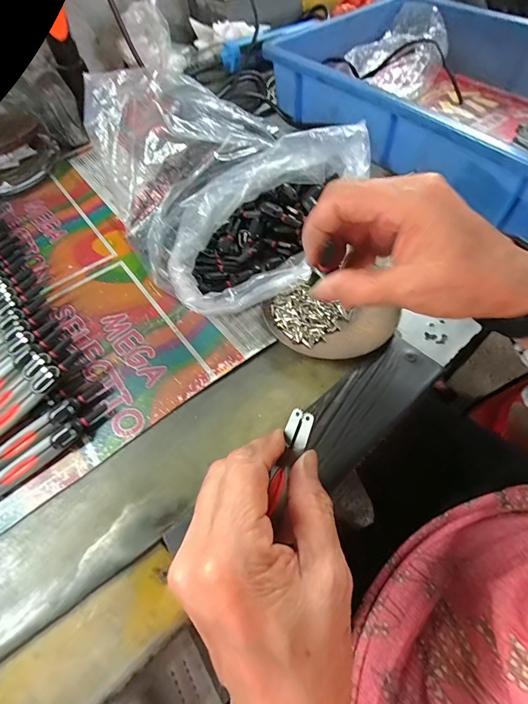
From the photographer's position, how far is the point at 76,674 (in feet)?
0.613

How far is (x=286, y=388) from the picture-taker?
27.3cm

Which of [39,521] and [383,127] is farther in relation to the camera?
[383,127]

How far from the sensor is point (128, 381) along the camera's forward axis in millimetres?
283

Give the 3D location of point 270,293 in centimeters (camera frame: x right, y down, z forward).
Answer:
(0.6, -4.9, 29.1)

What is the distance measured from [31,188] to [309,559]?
517 millimetres

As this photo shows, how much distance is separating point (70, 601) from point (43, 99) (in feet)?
1.872

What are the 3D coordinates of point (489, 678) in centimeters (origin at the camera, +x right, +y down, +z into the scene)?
(12.0, 17.4, 18.4)

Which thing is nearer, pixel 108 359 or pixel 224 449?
pixel 224 449

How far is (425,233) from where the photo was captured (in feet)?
0.540

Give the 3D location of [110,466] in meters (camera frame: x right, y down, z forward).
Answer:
(-0.110, 0.083, 0.248)

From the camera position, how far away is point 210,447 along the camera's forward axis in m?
0.251

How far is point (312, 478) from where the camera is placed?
0.167 m

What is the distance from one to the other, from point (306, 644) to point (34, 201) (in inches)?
20.07

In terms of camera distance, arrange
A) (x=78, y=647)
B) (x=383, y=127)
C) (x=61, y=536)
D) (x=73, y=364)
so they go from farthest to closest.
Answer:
(x=383, y=127), (x=73, y=364), (x=61, y=536), (x=78, y=647)

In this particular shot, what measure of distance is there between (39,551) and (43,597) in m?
0.027

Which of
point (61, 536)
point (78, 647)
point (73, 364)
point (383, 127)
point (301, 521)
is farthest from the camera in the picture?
point (383, 127)

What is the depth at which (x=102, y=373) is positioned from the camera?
0.288 metres

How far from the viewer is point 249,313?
1.013ft

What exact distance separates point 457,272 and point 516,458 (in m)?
0.318

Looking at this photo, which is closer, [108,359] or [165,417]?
[165,417]

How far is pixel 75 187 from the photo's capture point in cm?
43.1

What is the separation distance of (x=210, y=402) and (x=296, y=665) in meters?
0.172
